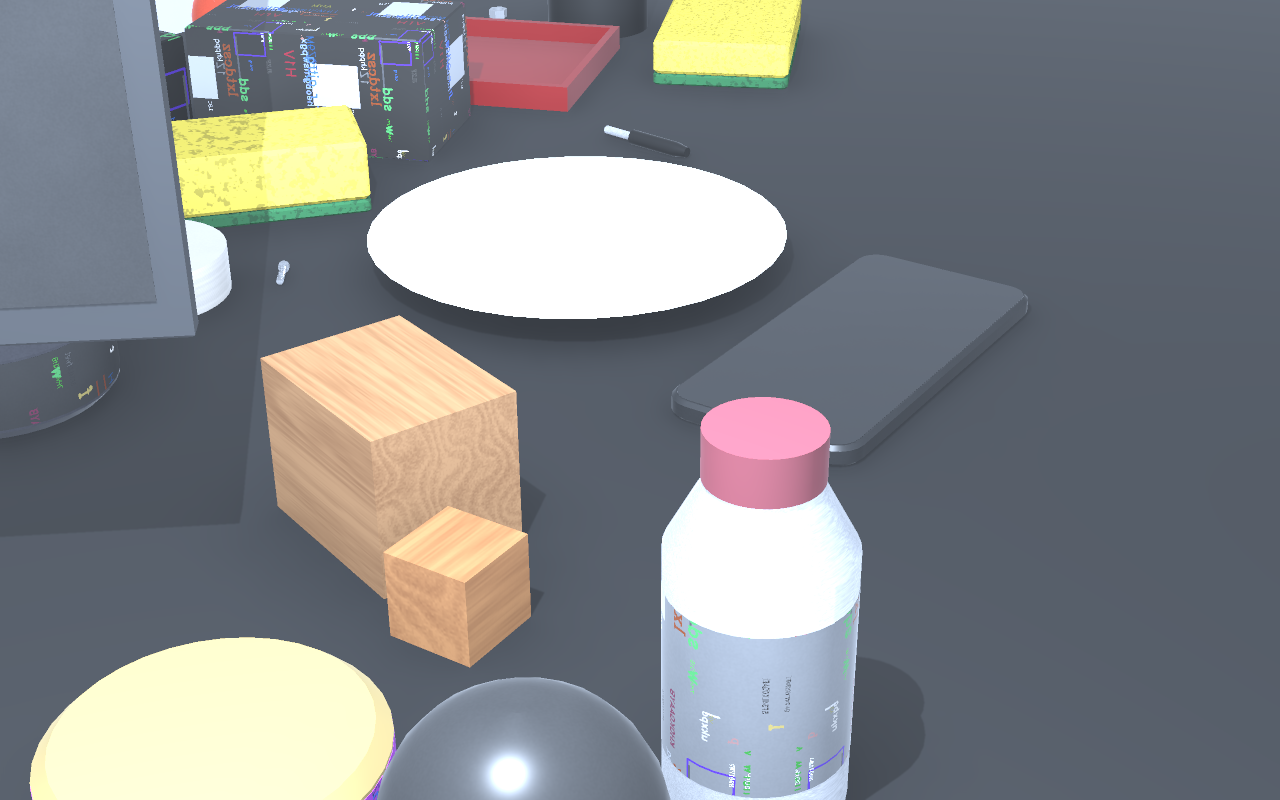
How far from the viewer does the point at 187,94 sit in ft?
2.992

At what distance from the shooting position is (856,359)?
0.655m

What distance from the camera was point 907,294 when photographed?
0.705 m

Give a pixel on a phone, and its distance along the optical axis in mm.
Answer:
(861, 349), 662 mm

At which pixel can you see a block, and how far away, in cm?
[458, 585], 49.2 cm

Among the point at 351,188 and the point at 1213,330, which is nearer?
the point at 1213,330

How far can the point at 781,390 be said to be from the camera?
633 mm

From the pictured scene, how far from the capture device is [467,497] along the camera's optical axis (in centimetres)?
53.9

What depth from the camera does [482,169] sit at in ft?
2.661

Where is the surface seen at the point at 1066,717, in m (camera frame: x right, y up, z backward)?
(0.116, -0.086, -0.482)

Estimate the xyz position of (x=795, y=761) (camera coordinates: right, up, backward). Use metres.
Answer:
(0.037, -0.087, -0.428)

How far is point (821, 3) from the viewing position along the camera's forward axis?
110.8cm

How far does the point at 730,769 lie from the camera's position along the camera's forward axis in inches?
16.88

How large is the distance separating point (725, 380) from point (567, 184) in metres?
0.200

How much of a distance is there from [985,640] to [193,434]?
0.285m

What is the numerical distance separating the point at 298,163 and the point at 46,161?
32.8 cm

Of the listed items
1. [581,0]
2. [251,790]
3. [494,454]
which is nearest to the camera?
[251,790]

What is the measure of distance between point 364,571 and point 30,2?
192 millimetres

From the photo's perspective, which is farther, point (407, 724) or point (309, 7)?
point (309, 7)
